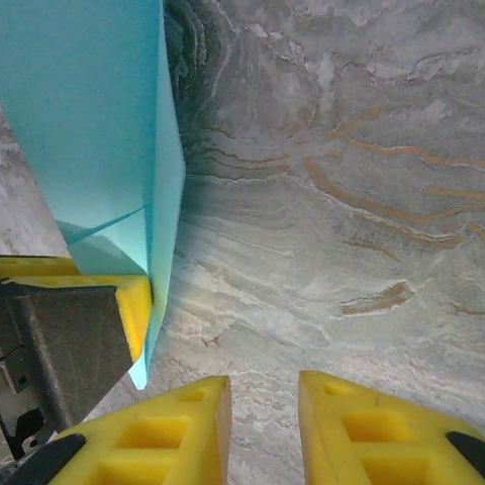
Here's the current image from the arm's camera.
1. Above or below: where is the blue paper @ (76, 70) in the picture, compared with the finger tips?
Above
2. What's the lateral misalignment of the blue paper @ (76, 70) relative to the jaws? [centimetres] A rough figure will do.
Left: 7 cm
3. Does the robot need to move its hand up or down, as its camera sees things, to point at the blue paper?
Up
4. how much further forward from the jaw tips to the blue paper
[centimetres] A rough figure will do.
9 cm
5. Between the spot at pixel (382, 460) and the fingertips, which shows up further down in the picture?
The spot at pixel (382, 460)
